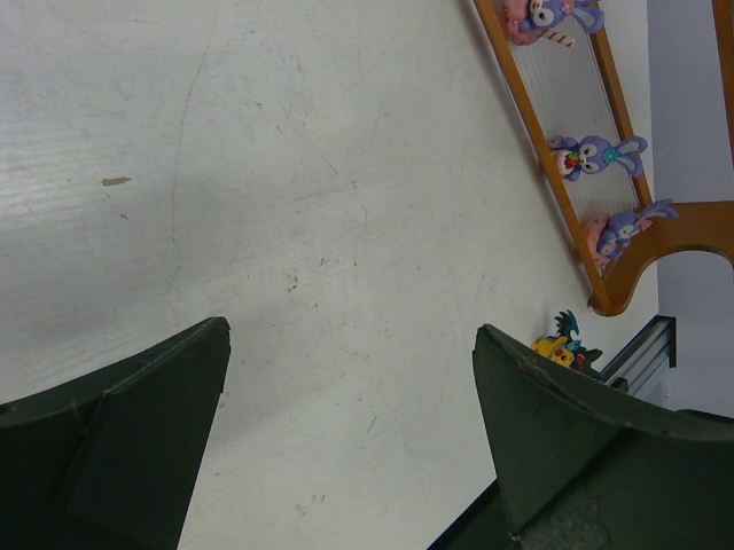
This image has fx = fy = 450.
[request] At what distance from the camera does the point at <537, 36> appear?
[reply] approx. 0.375m
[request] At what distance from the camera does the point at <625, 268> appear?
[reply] approx. 0.559m
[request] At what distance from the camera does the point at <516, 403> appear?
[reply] approx. 0.105m
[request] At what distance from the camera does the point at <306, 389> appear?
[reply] approx. 0.295m
